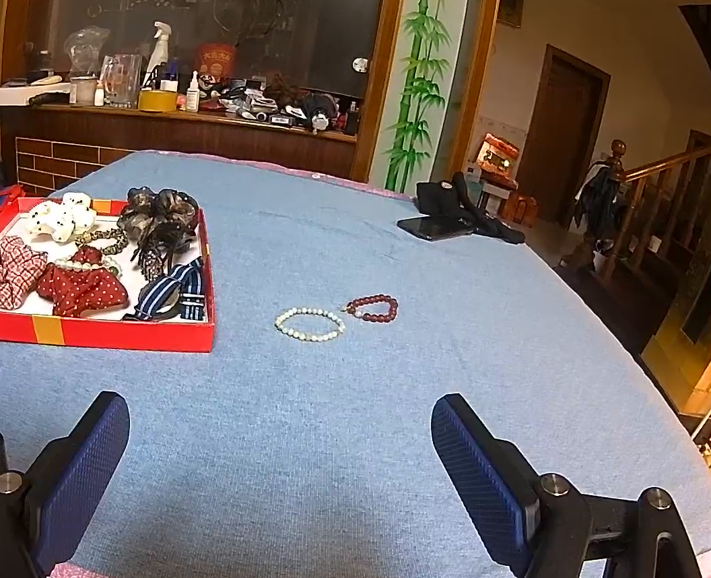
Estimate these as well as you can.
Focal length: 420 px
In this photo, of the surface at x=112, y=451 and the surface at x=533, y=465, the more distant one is the surface at x=533, y=465.
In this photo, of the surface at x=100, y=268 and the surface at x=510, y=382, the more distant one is the surface at x=510, y=382.
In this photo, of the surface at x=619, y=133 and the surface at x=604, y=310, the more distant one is the surface at x=619, y=133.
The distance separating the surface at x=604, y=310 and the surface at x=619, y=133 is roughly 300.7 centimetres.
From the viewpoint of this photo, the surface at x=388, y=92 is 109.5 centimetres away.
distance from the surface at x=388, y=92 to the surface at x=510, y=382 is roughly 96.0 centimetres
